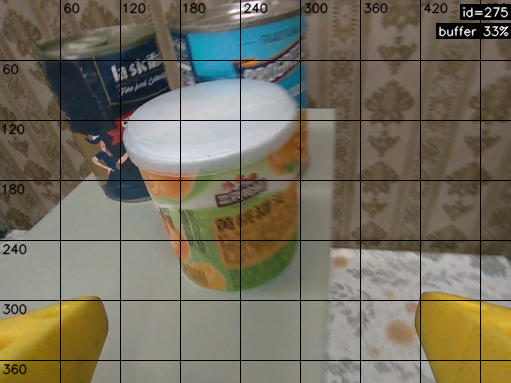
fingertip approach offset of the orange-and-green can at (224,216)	4.3 centimetres
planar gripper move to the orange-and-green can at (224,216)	left 1.4 centimetres; up 0.8 centimetres
